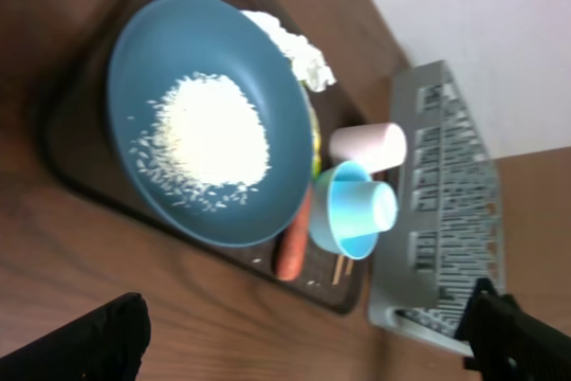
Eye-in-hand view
[request] fingertips to the dark blue dish at (185, 36), forward component along the approach axis only (centimeters)?
[reply] about 25.3 cm
[request] The gripper must shift which way to line up with the cup at (371, 144), left or right?
[reply] right
[request] How much reach is still needed along the approach axis to get level with the cup at (371, 144) (centimeters)?
[reply] about 35.2 cm
[request] Where is the dark blue dish at (185, 36) vertically relative to where my hand is pointing, in the wrist camera image (centimeters)?
[reply] up 6.3 cm
[request] How much left-right adjustment before the fingers are lined up with the dark blue dish at (185, 36) (centimeters)?
[reply] left 10.5 cm
